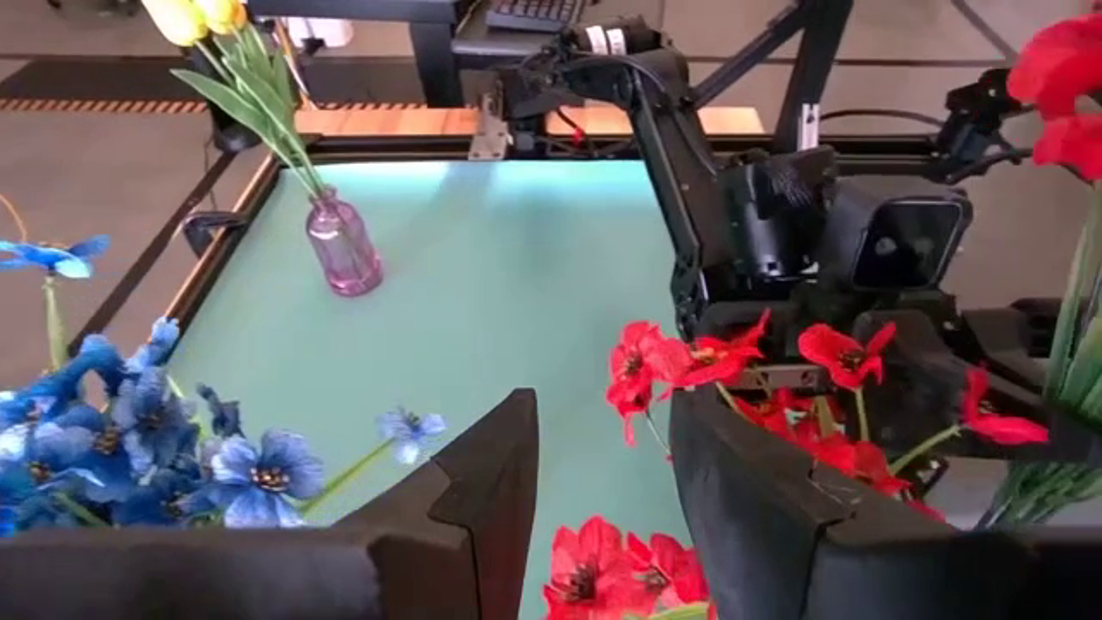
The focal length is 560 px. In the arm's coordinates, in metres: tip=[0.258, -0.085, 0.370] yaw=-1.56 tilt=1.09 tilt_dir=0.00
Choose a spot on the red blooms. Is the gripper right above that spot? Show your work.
Red blooms: pixel (724, 352)
Spot straight below the gripper: below the image
Error right in the image ≈ 0.060 m
Error up in the image ≈ 0.083 m
Image right, in the arm's axes = (cos(yaw), sin(yaw)) = (cos(-1.56), sin(-1.56)) = (0.011, -1.000)
Image up, in the arm's axes = (-sin(yaw), cos(yaw)) = (1.000, 0.011)
Move = error right * image right + error up * image up = 0.060 * (0.011, -1.000) + 0.083 * (1.000, 0.011) = (0.084, -0.059) m
Target = tip + move = (0.258, -0.085) + (0.084, -0.059) = (0.342, -0.144) m
Distance to move = sqrt(0.084^2 + (-0.059)^2) = 0.103 m
Lined up (within 0.02 m)? 0.103 >= 0.02, so no
